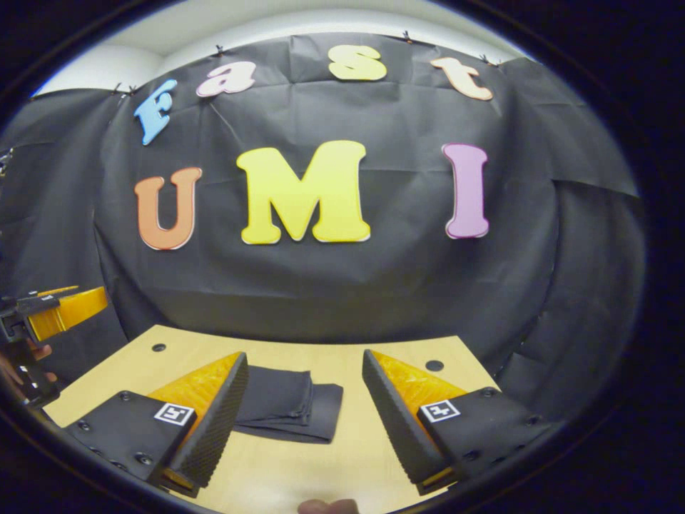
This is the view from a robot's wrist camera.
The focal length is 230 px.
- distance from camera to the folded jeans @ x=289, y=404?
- 14.4in.
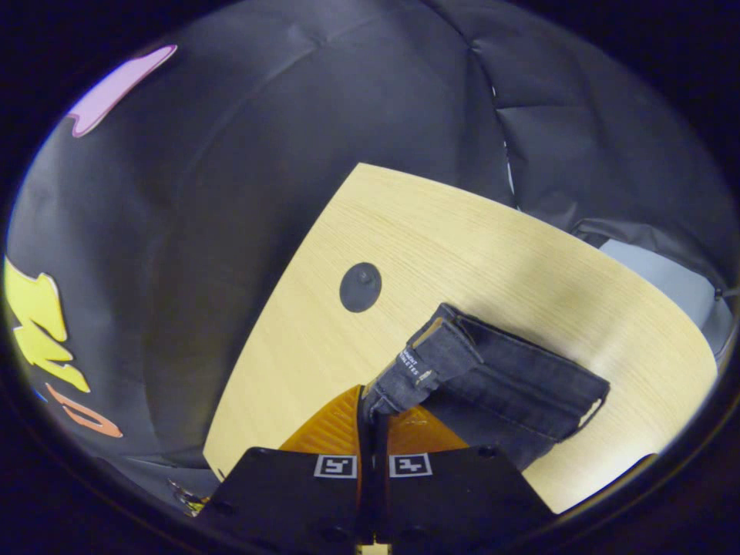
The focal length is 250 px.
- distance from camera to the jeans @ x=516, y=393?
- 5.1in.
